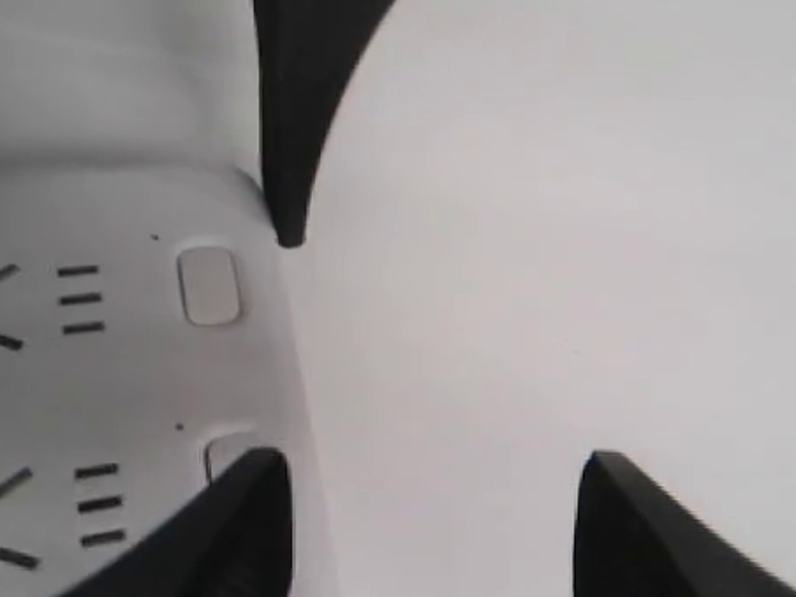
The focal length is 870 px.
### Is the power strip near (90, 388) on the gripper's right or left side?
Left.

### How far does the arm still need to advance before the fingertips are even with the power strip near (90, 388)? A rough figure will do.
Roughly 0.05 metres.

